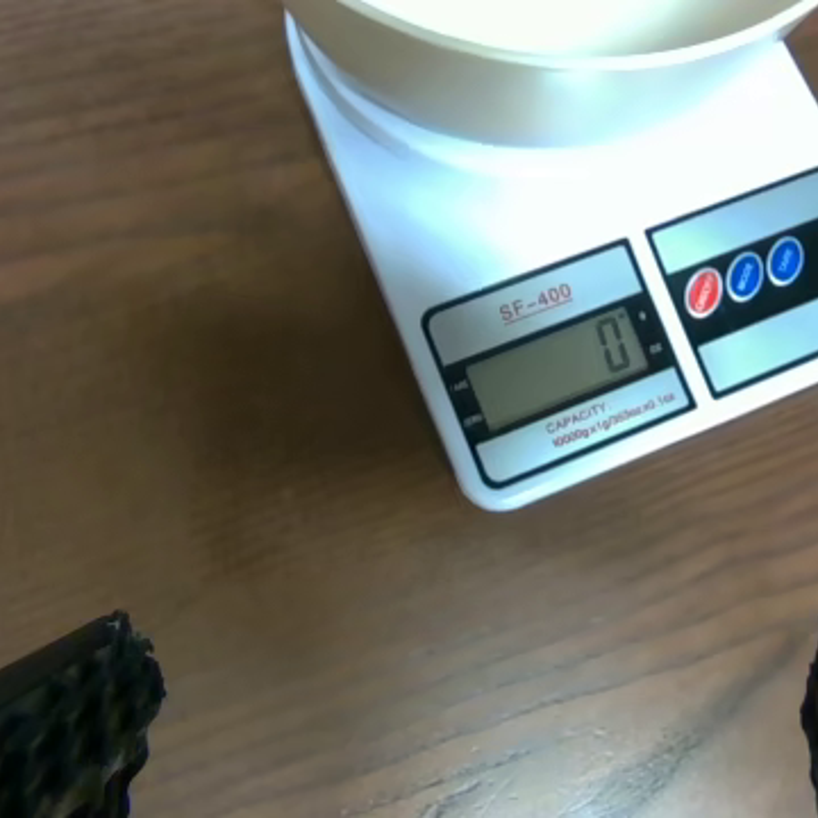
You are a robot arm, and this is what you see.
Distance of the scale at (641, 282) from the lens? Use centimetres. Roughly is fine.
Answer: ~22 centimetres
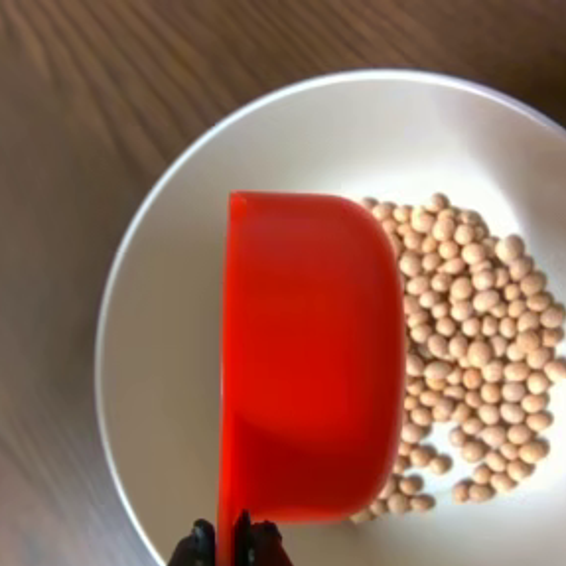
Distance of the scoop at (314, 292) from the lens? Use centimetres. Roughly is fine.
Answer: ~10 centimetres
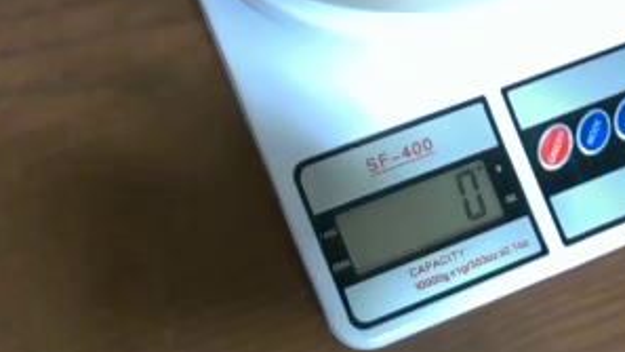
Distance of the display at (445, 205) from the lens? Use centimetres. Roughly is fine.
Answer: ~22 centimetres
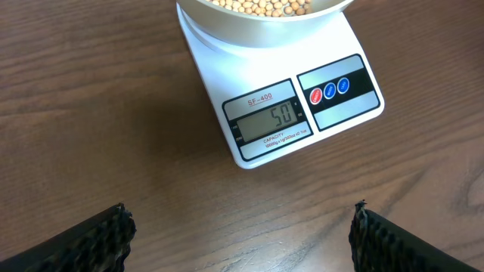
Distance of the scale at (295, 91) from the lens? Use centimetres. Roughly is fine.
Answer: ~22 centimetres
